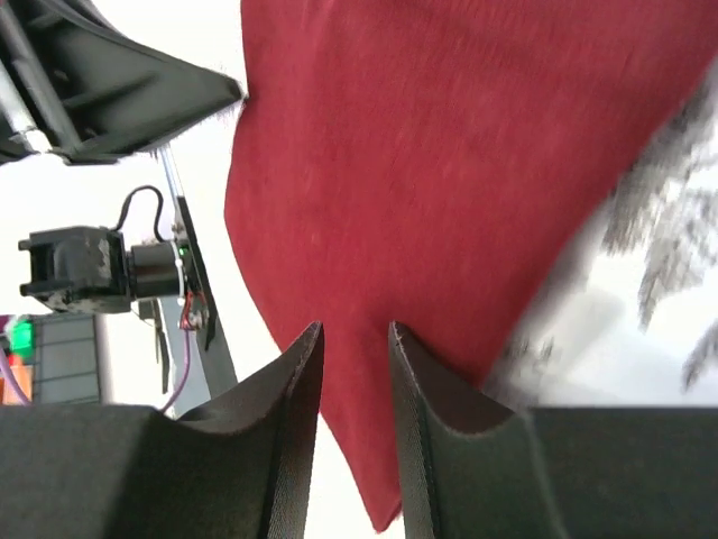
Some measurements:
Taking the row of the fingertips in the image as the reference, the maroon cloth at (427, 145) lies above it.
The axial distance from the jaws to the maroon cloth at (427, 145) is 28 mm.
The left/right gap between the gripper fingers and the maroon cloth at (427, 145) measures 21 mm right.
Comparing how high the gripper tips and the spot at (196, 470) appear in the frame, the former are higher.
